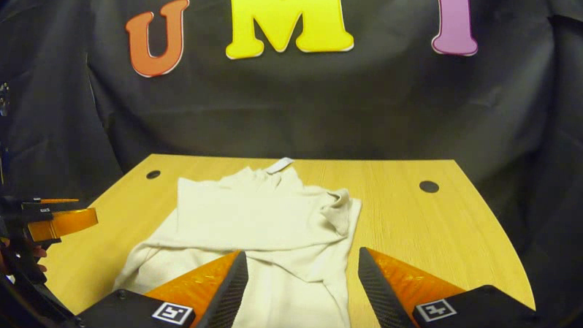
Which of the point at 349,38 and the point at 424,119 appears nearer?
the point at 349,38

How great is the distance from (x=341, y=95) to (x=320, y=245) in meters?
0.427

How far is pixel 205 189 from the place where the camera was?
1.849 feet

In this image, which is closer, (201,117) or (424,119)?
(424,119)

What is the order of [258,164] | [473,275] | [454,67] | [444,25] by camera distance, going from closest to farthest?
[473,275] < [444,25] < [454,67] < [258,164]

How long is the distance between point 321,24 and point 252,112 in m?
0.344

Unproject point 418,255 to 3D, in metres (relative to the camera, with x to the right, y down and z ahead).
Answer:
(0.221, 0.188, 0.340)

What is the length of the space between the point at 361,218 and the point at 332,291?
0.652 ft

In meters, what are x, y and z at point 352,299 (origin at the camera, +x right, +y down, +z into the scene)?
(0.088, 0.233, 0.289)

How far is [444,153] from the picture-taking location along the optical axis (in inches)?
23.90

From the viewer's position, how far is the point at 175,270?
341mm

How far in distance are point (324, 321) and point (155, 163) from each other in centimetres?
79.8

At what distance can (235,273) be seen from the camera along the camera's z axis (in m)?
0.121

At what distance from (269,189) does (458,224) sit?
454 millimetres

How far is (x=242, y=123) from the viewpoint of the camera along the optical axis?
0.696 meters

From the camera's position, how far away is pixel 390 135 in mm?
620

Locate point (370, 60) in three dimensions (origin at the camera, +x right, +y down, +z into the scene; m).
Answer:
(0.200, -0.298, 0.515)

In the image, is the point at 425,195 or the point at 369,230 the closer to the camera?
the point at 369,230

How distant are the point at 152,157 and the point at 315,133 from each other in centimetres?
65.9

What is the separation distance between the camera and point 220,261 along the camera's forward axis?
13.2cm

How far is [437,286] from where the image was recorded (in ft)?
0.276

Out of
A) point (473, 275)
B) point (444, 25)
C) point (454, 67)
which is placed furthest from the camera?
point (454, 67)

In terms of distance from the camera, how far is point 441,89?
0.510 meters
